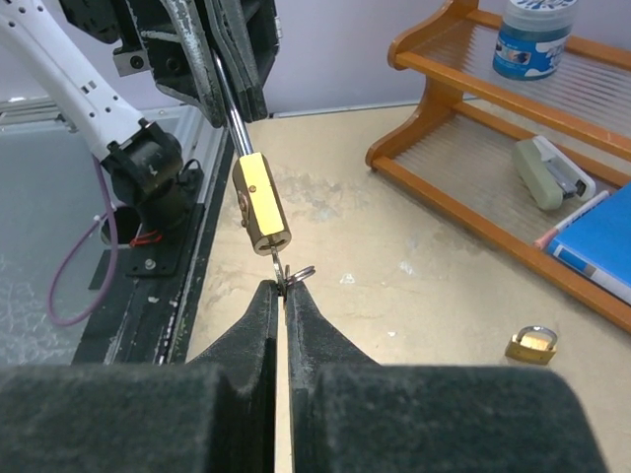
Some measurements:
Please report the distance between the lens and the padlock near column 260, row 205. I need it in cm. Leave out the unit.
Answer:
12.6
Between the padlock near column 260, row 205 and the point at column 7, row 275, what's the distance? I need it in cm. Leave out the unit.
Answer:
61.0
Is the point at column 165, row 181 set back farther from the camera than the point at column 301, row 63?
Answer:
no
